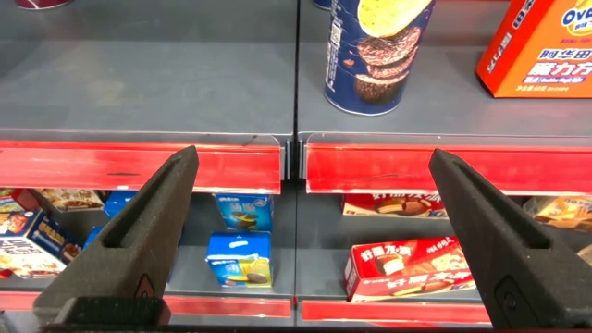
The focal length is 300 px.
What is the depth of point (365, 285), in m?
0.47
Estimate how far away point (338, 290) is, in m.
0.53
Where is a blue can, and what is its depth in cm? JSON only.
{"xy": [376, 29], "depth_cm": 19.2}
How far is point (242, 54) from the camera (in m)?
0.30
